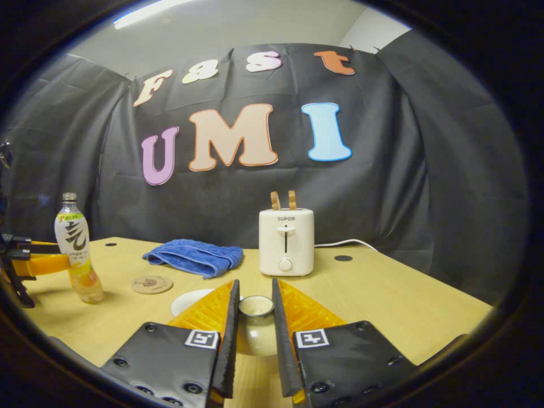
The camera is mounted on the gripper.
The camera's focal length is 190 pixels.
**Question:** I want to know how far the white toaster near [285, 240] is from the camera. I need it in meters. Tell me briefly.
**Answer:** About 0.426 meters from the camera.

**Question:** Is the folded blue towel near [195, 256] less than 0.8 meters out from the lens? True or false?
**Answer:** true

**Question:** Need depth of the round coaster near [152, 283] from the camera. I need it in meters. Tell me briefly.
**Answer:** Maybe 0.304 meters.

**Question:** What's the camera depth reading for the spot at pixel [353, 102] in meters? Answer in a sentence.
**Answer:** The camera is 0.660 meters from the spot at pixel [353, 102].

**Question:** Which has more distance from the camera: the teacup lid near [256, 307] or the spot at pixel [308, 181]? Answer in a sentence.
**Answer:** I'd go with the spot at pixel [308, 181].

